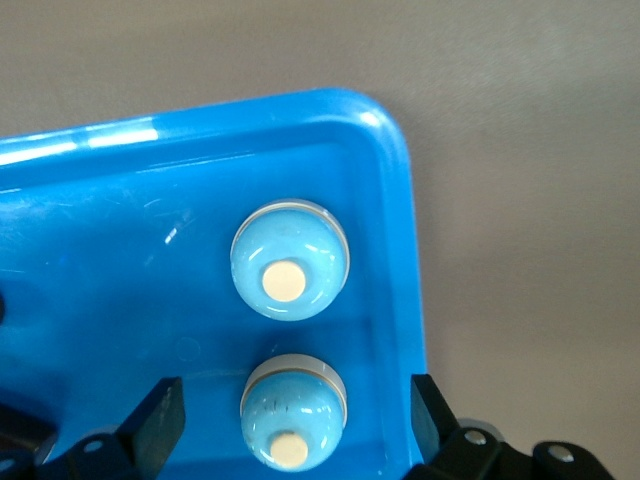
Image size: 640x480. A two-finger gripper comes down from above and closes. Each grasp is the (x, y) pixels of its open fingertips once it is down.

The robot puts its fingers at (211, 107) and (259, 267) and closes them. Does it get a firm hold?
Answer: No

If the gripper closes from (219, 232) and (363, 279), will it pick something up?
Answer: Yes

